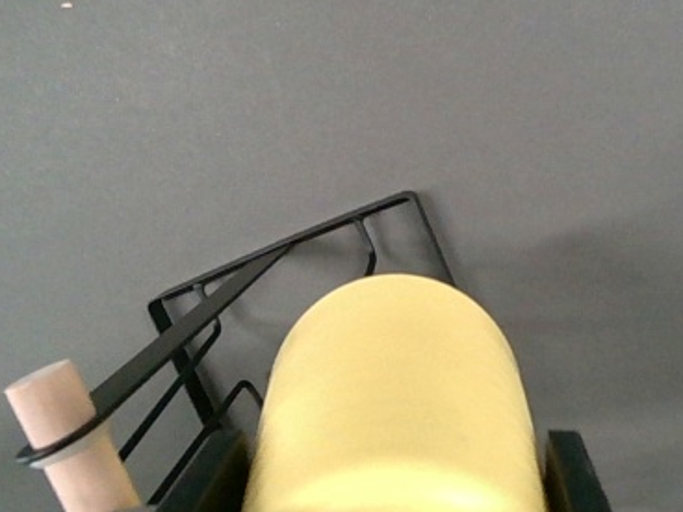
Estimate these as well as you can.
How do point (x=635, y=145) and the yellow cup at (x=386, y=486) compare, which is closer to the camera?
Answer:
yellow cup at (x=386, y=486)
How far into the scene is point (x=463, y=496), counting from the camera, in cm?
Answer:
12
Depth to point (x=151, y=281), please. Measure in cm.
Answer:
35
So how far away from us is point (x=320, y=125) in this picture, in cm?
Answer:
32
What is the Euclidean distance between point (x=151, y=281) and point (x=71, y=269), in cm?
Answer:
4
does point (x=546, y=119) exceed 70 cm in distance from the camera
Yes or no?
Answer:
No.
